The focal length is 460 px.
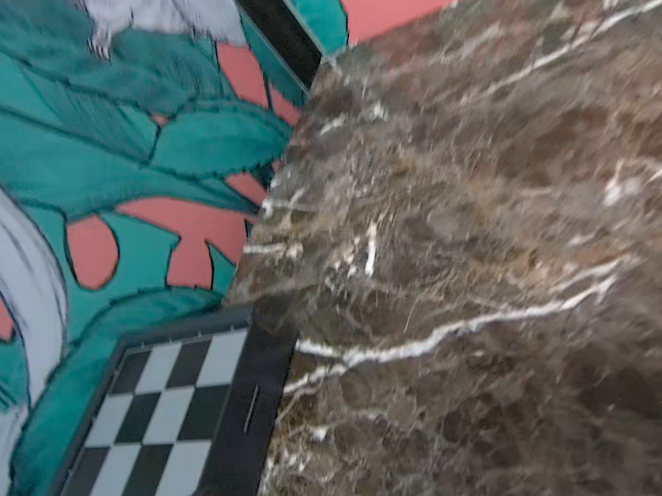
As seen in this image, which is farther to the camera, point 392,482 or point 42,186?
point 42,186

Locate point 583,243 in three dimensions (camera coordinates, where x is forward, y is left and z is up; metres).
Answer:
(0.203, -0.124, 0.002)

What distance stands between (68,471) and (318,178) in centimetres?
23.5

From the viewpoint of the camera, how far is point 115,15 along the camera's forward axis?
1.322ft

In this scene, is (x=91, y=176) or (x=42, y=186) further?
(x=91, y=176)

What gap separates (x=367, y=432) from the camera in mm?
229

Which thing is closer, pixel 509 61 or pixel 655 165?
pixel 655 165

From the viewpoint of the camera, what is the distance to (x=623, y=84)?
0.774ft

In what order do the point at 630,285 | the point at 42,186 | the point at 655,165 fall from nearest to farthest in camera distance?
the point at 630,285, the point at 655,165, the point at 42,186

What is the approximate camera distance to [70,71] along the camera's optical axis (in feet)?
1.22

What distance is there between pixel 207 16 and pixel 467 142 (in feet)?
0.98

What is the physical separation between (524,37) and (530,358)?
234 millimetres

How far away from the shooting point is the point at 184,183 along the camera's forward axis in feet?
1.39

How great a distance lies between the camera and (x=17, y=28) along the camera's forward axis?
1.152 feet

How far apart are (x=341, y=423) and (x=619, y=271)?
0.16m

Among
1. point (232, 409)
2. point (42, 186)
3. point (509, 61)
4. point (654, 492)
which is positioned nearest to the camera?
point (654, 492)

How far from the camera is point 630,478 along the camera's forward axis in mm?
144

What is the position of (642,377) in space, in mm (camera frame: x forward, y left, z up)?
(157, -123, -48)

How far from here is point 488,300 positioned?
222 millimetres

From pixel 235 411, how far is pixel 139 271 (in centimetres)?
17.0

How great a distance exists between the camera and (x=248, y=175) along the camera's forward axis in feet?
1.56

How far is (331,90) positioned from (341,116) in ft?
0.17

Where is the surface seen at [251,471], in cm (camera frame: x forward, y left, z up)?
(25.2, 3.8, -10.9)
